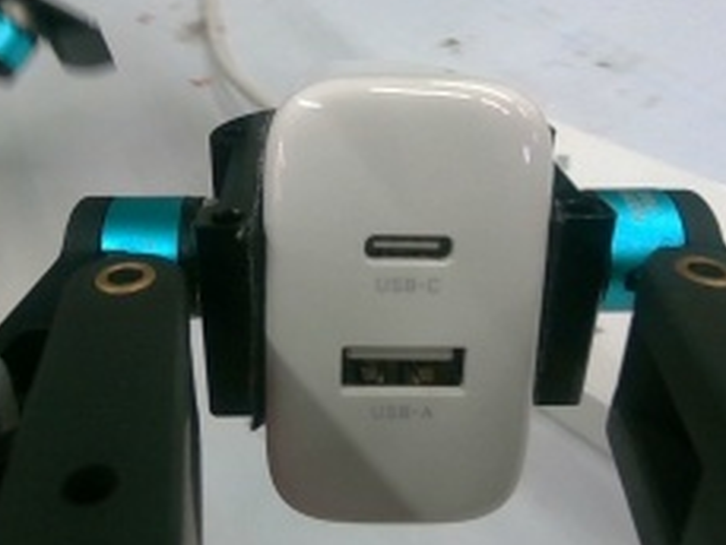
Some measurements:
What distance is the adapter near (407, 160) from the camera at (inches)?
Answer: approximately 3.3 inches
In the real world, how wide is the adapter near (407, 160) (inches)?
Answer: approximately 1.3 inches
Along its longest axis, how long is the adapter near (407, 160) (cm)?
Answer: approximately 5.8 centimetres
